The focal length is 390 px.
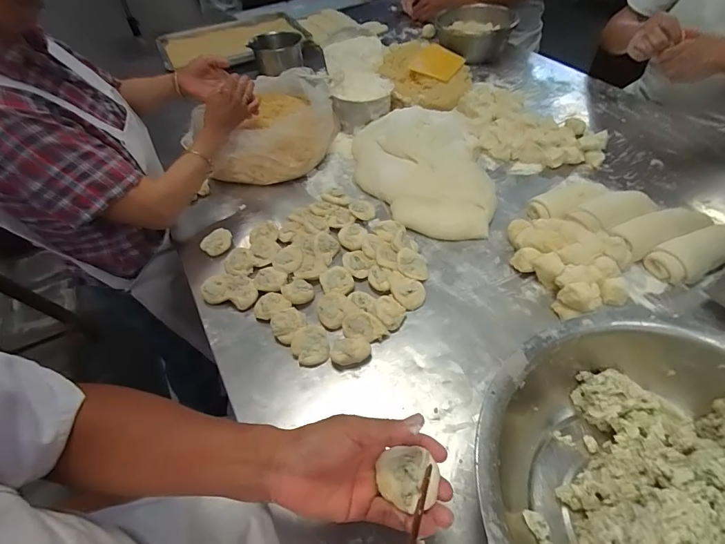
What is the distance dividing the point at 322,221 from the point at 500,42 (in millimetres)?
870

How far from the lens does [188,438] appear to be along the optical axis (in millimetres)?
354

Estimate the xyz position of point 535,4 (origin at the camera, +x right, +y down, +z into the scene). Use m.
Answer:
(0.635, -0.982, 1.432)

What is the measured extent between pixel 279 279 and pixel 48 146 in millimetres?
372

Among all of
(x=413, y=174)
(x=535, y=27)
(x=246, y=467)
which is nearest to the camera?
(x=246, y=467)

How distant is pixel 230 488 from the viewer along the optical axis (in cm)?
34.3

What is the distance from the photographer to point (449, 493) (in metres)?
0.368

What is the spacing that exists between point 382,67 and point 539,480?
1046 mm

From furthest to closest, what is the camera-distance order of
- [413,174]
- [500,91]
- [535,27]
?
[535,27], [500,91], [413,174]

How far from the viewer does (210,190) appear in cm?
86.3

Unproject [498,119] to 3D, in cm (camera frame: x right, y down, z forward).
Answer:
(32.7, -36.7, 94.0)

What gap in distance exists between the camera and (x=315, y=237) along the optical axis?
704mm

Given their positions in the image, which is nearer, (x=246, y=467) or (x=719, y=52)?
(x=246, y=467)

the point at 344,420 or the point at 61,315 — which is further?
the point at 61,315

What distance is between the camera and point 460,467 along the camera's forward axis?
46.8 cm

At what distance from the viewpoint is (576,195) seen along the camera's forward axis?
71.5 centimetres

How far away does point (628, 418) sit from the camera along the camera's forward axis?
1.514 feet

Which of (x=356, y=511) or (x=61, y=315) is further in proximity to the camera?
(x=61, y=315)

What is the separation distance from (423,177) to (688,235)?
1.506 ft

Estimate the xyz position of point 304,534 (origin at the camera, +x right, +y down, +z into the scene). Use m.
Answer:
(-0.065, 0.294, 0.436)

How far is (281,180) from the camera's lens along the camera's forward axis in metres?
0.854

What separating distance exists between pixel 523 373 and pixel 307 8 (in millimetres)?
1932

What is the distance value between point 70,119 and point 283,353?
0.467 metres
